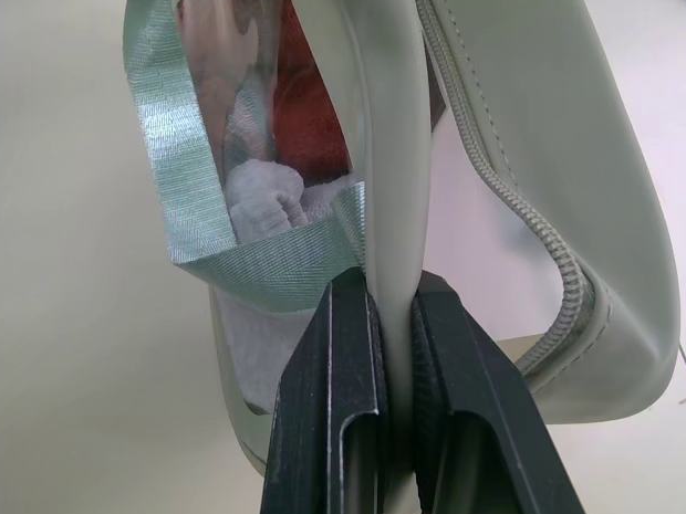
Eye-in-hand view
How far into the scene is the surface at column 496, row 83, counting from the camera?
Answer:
10.6 cm
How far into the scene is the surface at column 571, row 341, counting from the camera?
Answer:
8.1 cm
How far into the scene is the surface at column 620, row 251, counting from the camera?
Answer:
10.0 cm
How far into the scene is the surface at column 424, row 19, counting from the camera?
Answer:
10.2 cm
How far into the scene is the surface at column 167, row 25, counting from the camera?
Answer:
15.7 cm
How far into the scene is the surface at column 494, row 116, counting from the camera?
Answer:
10.5 cm
